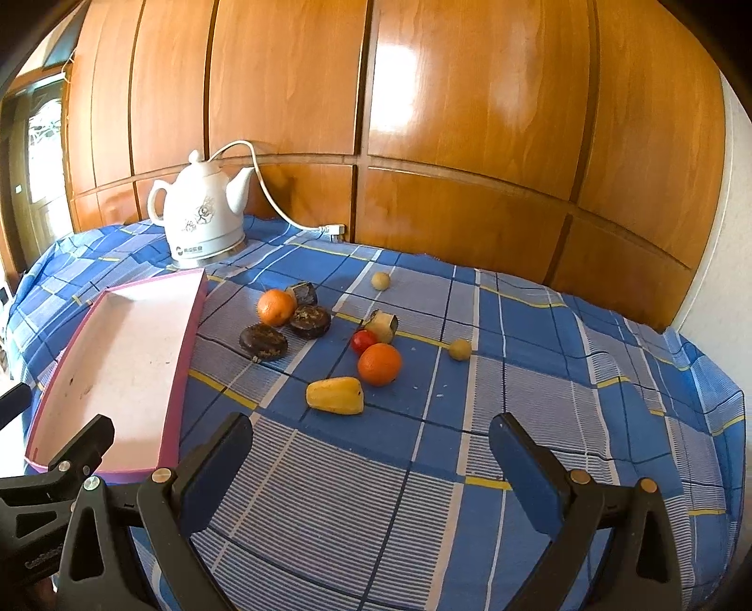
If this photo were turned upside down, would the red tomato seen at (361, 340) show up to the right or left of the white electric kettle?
left
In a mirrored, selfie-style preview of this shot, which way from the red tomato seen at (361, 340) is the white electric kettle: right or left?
right
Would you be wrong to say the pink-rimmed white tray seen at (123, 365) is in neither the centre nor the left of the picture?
yes
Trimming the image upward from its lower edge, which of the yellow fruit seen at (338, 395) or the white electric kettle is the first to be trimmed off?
the yellow fruit
